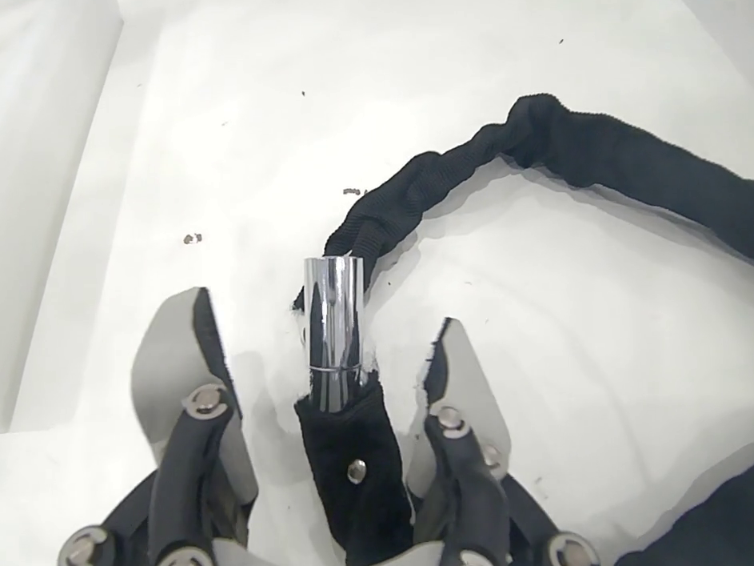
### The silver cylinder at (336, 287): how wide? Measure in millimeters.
About 17 mm across.

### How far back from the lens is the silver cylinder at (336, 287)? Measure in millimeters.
Looks like 113 mm.

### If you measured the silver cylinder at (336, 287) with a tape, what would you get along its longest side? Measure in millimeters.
It comes to about 46 mm.

